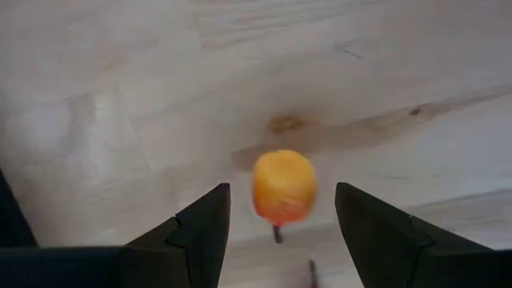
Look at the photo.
### Find the distance between the orange fruit at 284,186 and the camera. Round it. Reply in plain English.
It's about 10 cm away.

